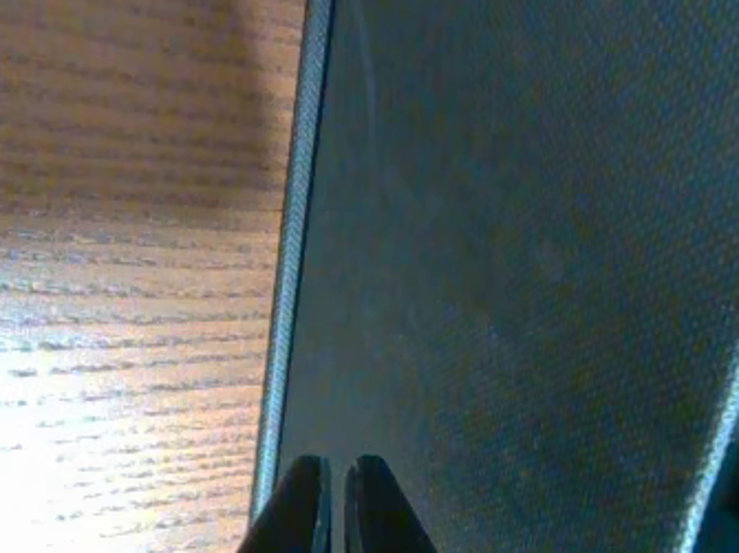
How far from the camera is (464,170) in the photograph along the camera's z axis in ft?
0.290

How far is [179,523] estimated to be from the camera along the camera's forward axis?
140 mm

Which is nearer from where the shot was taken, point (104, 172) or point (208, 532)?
point (104, 172)

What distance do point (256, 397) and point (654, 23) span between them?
0.331ft

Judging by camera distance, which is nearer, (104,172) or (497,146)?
(497,146)

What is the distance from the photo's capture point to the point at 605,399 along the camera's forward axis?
7.2 centimetres

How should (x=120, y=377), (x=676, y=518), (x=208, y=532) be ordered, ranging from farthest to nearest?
(x=208, y=532) → (x=120, y=377) → (x=676, y=518)

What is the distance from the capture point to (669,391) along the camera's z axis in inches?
2.58

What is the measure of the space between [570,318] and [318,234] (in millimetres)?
55

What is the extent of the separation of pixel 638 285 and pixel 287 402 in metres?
0.081

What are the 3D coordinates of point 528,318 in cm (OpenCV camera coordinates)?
(1.7, 0.5, 8.1)

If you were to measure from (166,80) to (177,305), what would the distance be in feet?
0.125

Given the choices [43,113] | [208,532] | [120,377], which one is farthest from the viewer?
[208,532]

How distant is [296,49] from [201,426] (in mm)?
71

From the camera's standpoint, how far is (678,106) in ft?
0.204

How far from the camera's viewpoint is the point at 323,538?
78mm

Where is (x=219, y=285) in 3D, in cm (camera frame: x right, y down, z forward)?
(-2.7, 0.1, 12.6)

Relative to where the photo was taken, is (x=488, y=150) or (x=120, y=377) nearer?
(x=488, y=150)

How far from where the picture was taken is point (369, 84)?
10.6 cm

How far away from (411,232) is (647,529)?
1.85 inches

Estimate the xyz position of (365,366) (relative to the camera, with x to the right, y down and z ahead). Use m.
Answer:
(-0.001, 0.014, 0.112)

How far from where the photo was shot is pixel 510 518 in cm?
8.5

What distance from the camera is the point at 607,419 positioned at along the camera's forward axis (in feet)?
0.236
